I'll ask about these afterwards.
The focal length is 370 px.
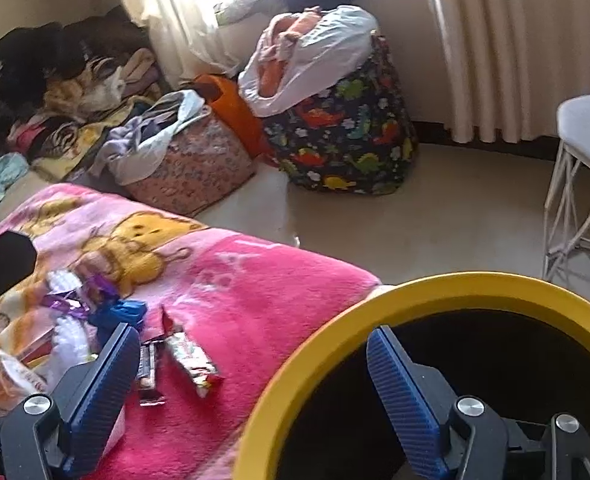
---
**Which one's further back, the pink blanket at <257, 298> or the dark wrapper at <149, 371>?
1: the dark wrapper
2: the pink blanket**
2

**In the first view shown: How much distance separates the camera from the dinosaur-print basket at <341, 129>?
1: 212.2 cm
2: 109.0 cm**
2

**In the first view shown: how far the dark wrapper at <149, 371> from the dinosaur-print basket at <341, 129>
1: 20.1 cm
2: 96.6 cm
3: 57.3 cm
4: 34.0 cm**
2

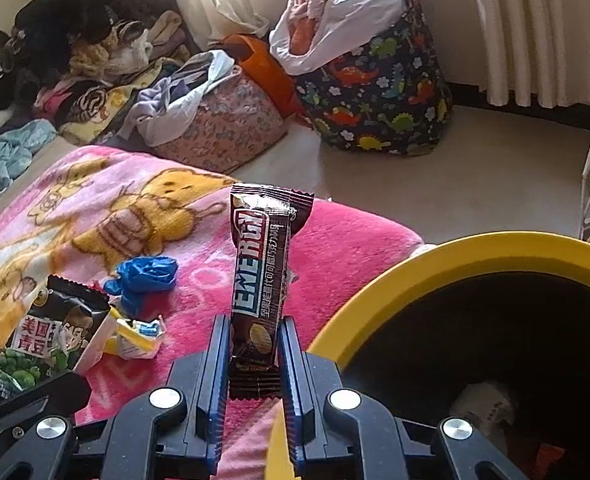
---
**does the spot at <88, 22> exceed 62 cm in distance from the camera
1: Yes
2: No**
1

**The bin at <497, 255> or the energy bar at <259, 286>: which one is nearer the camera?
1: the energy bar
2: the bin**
1

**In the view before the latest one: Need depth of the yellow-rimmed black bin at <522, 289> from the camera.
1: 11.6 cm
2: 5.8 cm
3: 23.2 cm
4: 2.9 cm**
3

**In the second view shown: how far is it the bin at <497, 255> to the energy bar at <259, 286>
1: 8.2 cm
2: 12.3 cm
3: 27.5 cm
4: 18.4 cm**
4

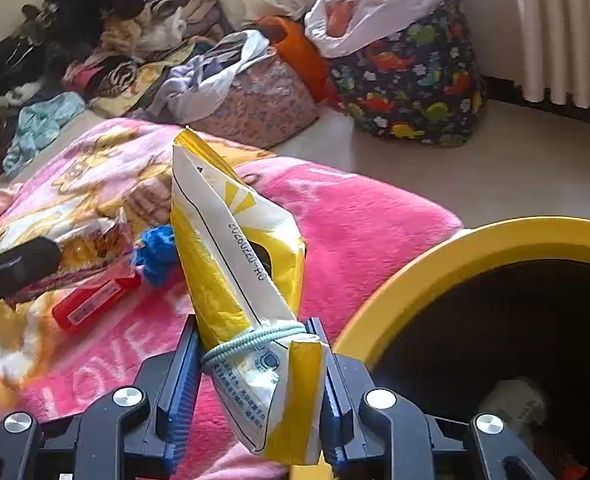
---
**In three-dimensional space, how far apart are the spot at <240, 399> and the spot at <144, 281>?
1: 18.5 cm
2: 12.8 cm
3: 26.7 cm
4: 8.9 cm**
3

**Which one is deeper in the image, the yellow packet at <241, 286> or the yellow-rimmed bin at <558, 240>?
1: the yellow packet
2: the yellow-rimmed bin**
2

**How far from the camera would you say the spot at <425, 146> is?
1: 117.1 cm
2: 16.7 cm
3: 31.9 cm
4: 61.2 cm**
1

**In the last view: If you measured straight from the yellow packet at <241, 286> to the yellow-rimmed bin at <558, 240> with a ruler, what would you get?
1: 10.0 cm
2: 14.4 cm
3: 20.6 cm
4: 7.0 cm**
3

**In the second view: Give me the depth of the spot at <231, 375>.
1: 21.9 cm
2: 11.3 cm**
2

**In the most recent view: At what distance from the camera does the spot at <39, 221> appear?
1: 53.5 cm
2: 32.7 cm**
1

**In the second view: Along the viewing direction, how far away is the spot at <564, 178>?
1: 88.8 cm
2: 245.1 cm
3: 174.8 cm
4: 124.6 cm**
1

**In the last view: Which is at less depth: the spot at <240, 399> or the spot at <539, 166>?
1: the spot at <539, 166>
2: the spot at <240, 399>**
2

